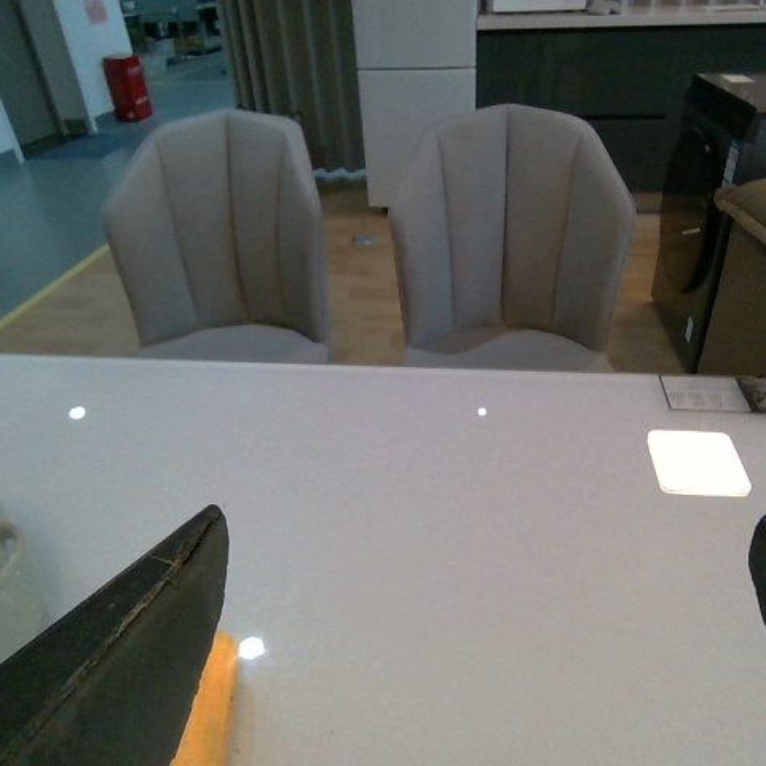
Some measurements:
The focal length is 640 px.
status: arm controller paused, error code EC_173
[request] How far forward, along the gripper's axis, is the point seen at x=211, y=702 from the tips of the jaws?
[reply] 17.0 centimetres from the fingertips.
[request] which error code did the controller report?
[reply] EC_173
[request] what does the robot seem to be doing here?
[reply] The gripper is held open over a tabletop, but the exact task isn't clear.
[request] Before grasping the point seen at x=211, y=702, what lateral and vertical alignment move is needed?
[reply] 15.1 centimetres left and 30.2 centimetres down.
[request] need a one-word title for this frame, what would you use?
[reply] Tabletop
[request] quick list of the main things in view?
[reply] two chairs, white table, curtain, cabinets, gripper fingers
